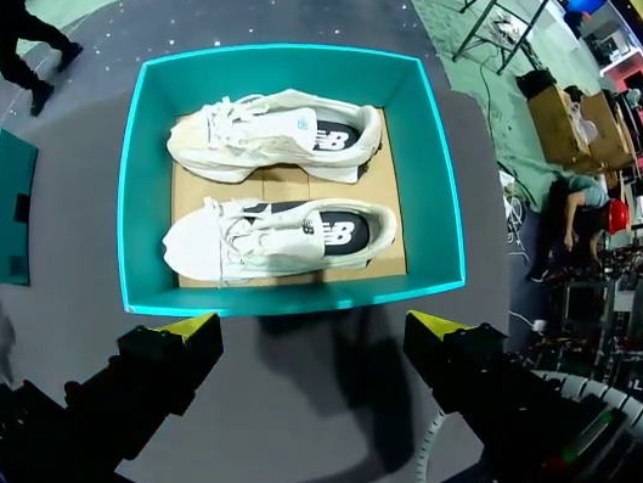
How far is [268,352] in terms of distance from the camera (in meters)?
0.35

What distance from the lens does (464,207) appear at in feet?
1.41

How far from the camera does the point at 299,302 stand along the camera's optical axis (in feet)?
0.78

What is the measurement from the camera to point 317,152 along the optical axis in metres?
0.29

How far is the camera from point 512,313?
134.6 cm

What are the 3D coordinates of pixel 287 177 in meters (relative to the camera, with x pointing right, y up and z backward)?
(-0.050, 0.094, -0.368)

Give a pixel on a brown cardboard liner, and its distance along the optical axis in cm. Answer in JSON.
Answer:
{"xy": [389, 183], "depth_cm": 39.5}

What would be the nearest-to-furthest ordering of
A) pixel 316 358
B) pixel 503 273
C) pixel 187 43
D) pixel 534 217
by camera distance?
pixel 316 358 < pixel 503 273 < pixel 187 43 < pixel 534 217

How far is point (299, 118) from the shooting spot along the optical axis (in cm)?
28.5

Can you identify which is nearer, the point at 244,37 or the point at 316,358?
the point at 316,358

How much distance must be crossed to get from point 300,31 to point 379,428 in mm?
1861

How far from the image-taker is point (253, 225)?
27.4 cm

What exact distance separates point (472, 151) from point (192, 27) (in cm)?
180.1

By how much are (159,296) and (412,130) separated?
394 mm

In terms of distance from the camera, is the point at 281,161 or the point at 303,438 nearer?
the point at 281,161

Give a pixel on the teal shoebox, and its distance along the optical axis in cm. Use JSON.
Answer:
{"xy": [146, 187], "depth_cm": 25.6}

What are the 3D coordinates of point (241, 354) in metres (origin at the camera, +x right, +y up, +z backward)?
(-0.118, -0.171, -0.348)

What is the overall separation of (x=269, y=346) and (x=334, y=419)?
18.0cm

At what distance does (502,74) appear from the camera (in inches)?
58.12
